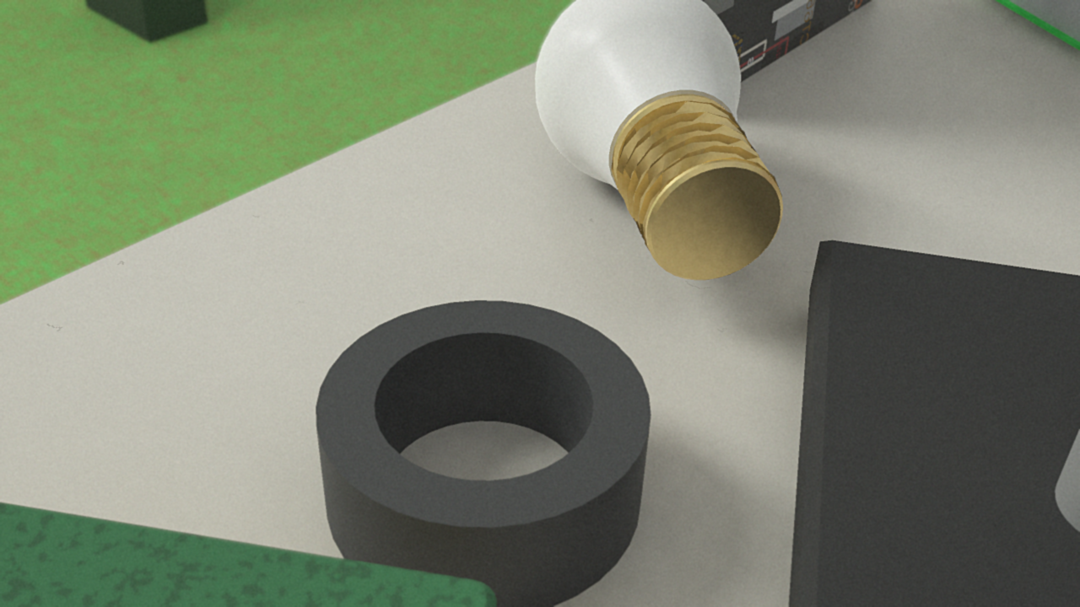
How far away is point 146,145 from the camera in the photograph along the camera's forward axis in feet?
5.43

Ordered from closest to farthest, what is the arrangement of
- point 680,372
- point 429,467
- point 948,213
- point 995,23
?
point 429,467, point 680,372, point 948,213, point 995,23

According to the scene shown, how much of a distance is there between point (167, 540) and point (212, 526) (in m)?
0.05

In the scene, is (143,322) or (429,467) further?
(143,322)

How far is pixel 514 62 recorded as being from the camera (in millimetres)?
1892

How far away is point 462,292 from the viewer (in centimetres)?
22.6

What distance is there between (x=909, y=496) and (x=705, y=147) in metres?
0.07

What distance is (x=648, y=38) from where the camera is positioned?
22.9cm

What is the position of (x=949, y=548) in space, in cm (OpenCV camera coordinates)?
(5.4, 3.2, 15.7)

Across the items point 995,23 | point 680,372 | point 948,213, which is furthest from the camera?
point 995,23

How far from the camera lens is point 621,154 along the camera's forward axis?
220 millimetres

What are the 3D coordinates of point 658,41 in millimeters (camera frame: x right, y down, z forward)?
(23, -50, 229)

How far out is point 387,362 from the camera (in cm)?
18.0

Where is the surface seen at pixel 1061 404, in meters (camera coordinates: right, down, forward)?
(0.079, 0.015, 0.181)

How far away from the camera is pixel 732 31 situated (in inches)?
11.14

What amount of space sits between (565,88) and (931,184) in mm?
87

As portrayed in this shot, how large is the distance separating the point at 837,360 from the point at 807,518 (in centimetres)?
3.4

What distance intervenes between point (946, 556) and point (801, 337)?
0.07m

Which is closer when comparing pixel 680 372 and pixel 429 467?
pixel 429 467

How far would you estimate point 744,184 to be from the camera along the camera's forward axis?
0.20 m

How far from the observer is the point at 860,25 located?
0.33m

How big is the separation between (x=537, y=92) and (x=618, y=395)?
0.09 metres
